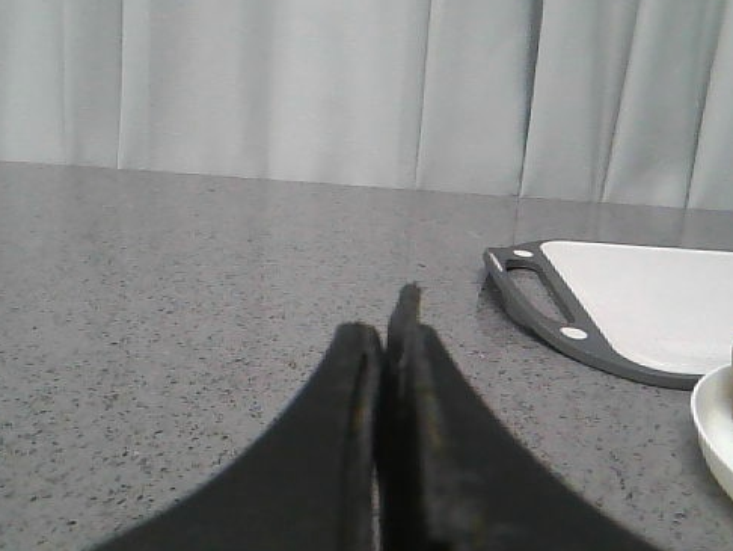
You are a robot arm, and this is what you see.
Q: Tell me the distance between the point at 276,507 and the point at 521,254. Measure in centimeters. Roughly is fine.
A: About 52 centimetres.
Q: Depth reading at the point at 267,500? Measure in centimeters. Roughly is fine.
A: About 7 centimetres.
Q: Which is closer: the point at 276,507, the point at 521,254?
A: The point at 276,507.
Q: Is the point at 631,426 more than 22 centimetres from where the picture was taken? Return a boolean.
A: True
